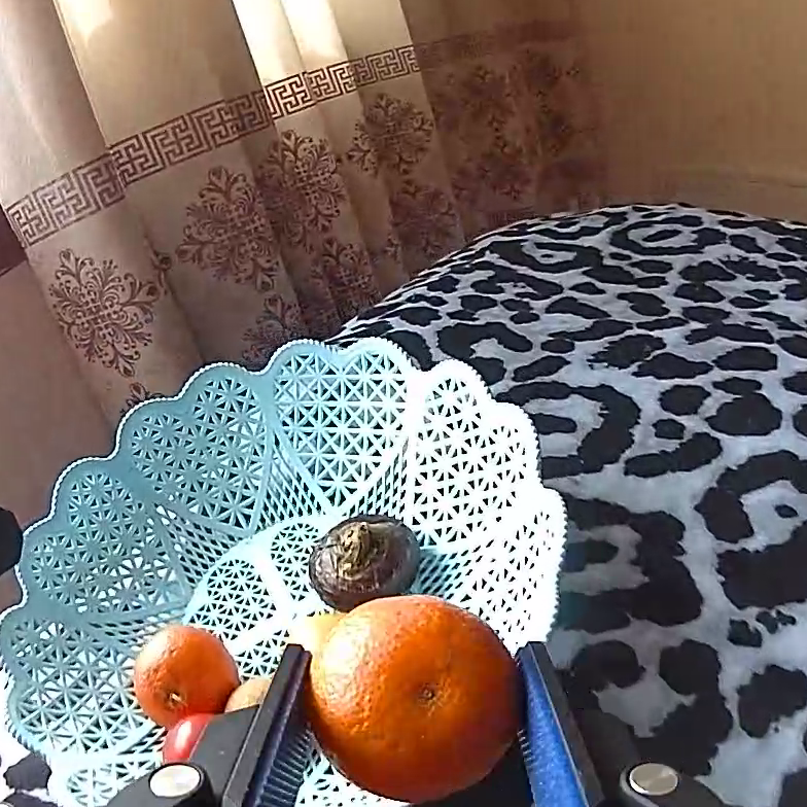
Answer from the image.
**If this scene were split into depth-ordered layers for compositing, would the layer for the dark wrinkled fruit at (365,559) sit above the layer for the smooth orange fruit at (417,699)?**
No.

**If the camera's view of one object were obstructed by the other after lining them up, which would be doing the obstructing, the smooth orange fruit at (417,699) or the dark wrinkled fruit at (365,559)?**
The smooth orange fruit.

